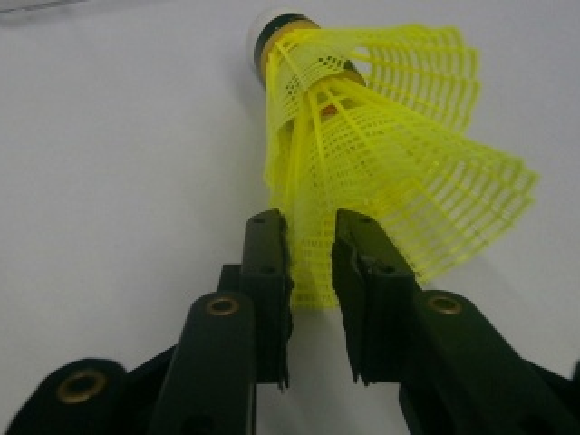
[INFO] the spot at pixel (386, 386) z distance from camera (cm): 11
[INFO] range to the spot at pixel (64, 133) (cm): 13
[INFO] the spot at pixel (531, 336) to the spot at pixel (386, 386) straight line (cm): 5
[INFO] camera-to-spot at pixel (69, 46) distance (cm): 15
